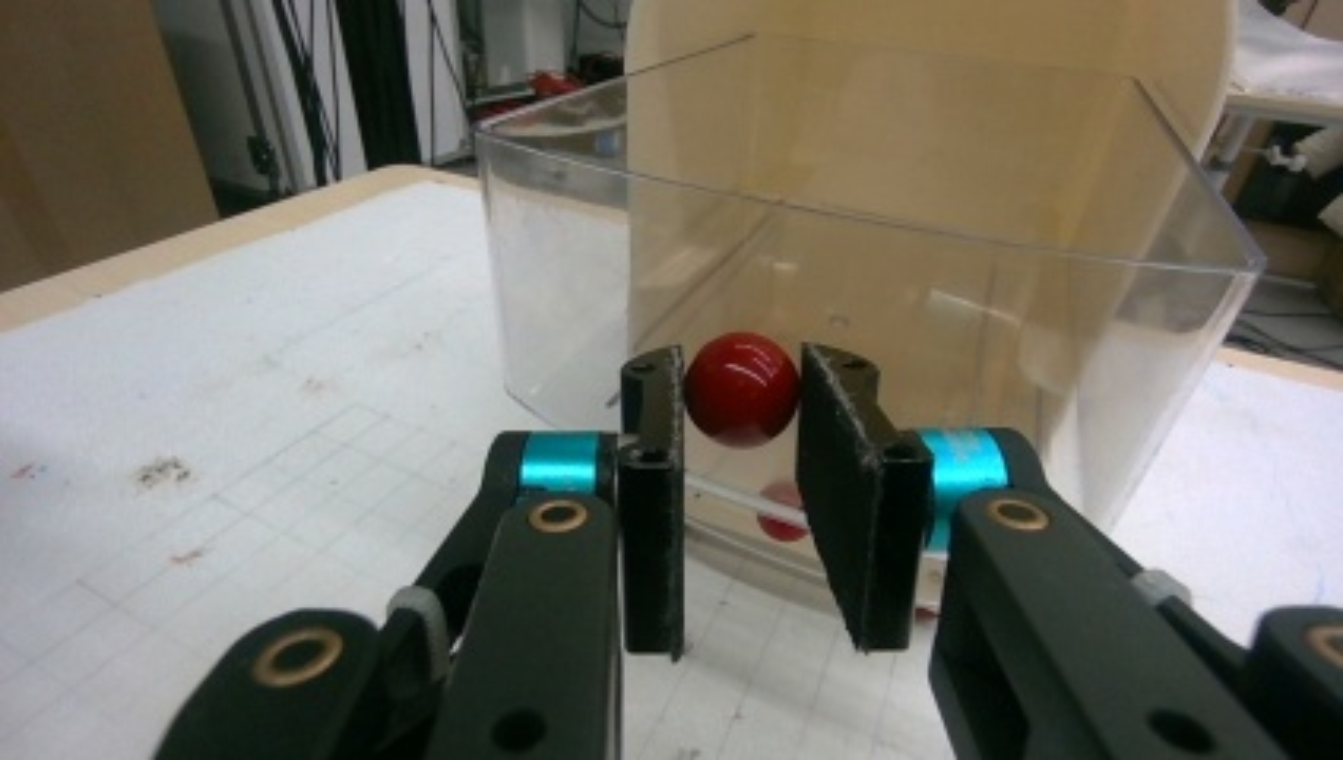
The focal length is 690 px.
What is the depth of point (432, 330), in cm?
38.0
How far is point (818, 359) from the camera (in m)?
0.10
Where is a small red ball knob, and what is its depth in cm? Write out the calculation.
Position in the image: (739, 387)
Edge pixels: (741, 334), (741, 444)
Size in pixels = 444 − 334 = 110 px
True size ≈ 1.7 cm
Distance = focal length × true size / size in pixels = 690 × 1.7 / 110 = 10.7 cm
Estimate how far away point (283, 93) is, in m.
1.73
